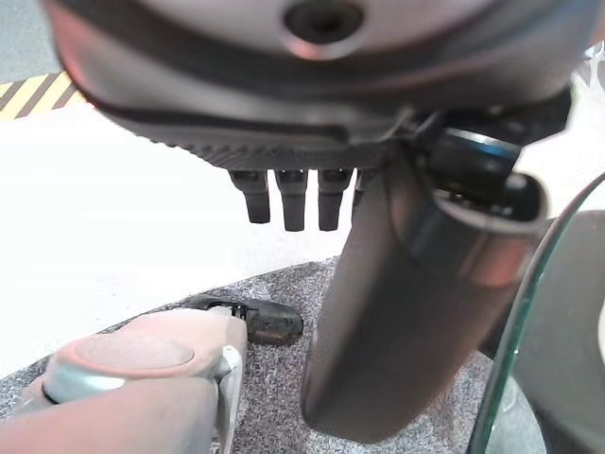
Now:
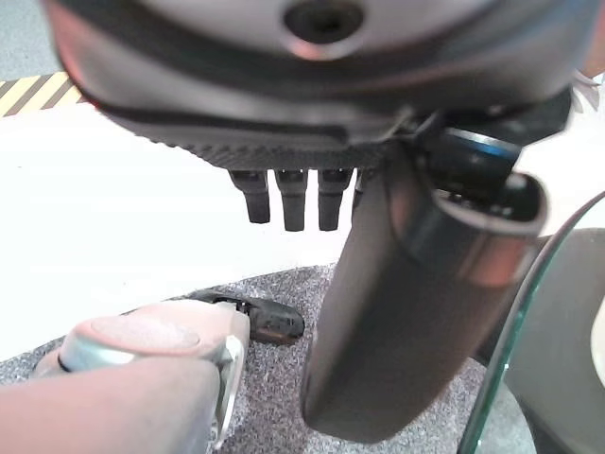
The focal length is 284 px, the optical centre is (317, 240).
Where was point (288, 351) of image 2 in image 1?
[289, 351]
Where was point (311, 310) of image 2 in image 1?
[309, 308]
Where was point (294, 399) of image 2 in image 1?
[297, 399]
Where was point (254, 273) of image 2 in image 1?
[249, 274]
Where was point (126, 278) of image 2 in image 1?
[117, 288]
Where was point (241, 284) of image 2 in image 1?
[236, 286]
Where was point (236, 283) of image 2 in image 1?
[231, 285]
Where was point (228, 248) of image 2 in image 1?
[220, 250]
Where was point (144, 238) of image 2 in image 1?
[132, 246]
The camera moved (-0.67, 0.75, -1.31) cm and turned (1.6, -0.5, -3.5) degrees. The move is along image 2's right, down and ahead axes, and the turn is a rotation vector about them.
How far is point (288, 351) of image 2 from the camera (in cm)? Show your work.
In image 1: (289, 351)
Lens distortion: small
With the camera's turn undone = (289, 351) rotated by (-1.6, 0.5, 3.5) degrees = (284, 358)
Disparity in y = 358 - 351 = 7 px, too small to triangulate
Depth: about 49.1 cm
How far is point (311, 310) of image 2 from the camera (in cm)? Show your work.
In image 1: (309, 308)
Lens distortion: small
With the camera's turn undone = (309, 308) rotated by (-1.6, 0.5, 3.5) degrees = (307, 316)
Disparity in y = 316 - 310 = 6 px, too small to triangulate
Depth: about 51.8 cm
